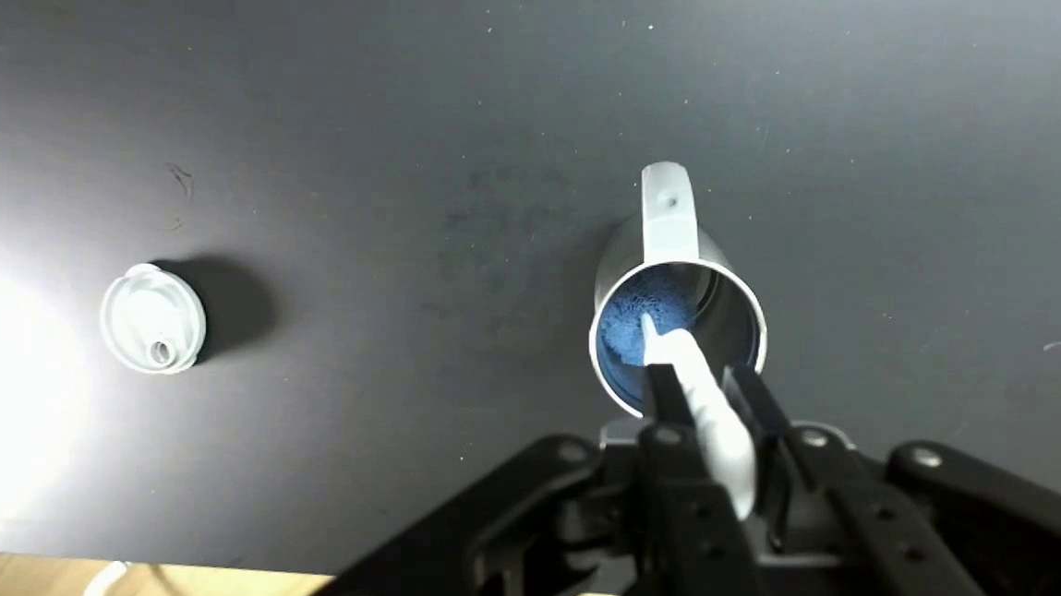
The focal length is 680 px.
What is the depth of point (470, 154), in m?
0.533
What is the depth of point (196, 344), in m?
0.569
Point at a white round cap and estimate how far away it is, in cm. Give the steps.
Pixel: (153, 312)
Edge pixels: (104, 299), (202, 343)
Apparent span = sqrt((202 - 104)**2 + (343 - 299)**2) = 107 px
Physical span ~ 9.2 cm
Depth = focal length * physical span / apparent span = 680 * 9.2 / 107 = 58.5 cm
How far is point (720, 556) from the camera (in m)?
0.088
